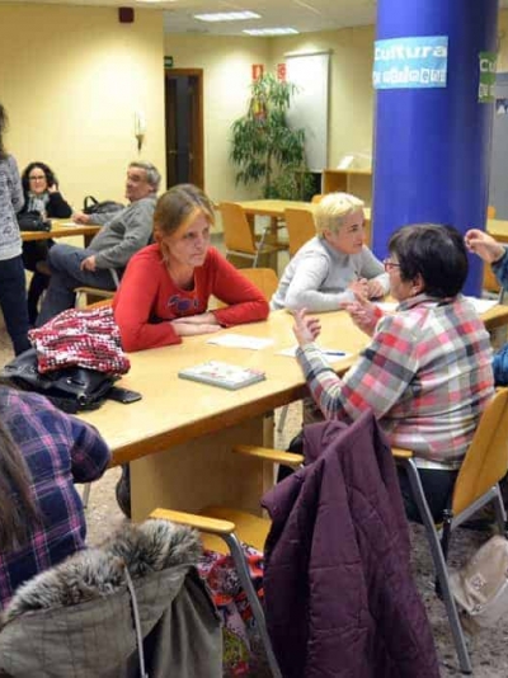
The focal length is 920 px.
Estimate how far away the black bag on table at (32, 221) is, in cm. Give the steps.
Edge pixels: (17, 221), (50, 221)
Physical span ≈ 22.6 cm
Span in pixels = 50 - 17 = 33 px
Depth = focal length · physical span / span in pixels = 920 · 22.6 / 33 = 630.1 cm
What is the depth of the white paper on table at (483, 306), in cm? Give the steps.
Edge pixels: (465, 298), (498, 303)
Physical span ≈ 13.2 cm
Span in pixels = √((498 - 465)² + (303 - 298)²) = 33 px
Depth = focal length · physical span / span in pixels = 920 · 13.2 / 33 = 368.0 cm
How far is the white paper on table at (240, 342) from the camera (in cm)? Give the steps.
Edge pixels: (209, 338), (272, 344)
Physical span ≈ 21.1 cm
Span in pixels = √((272 - 209)² + (344 - 338)²) = 63 px
Depth = focal length · physical span / span in pixels = 920 · 21.1 / 63 = 308.1 cm
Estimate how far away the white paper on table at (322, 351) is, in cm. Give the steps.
Edge pixels: (280, 350), (349, 356)
Physical span ≈ 21.6 cm
Span in pixels = √((349 - 280)² + (356 - 350)²) = 69 px
Depth = focal length · physical span / span in pixels = 920 · 21.6 / 69 = 288.0 cm
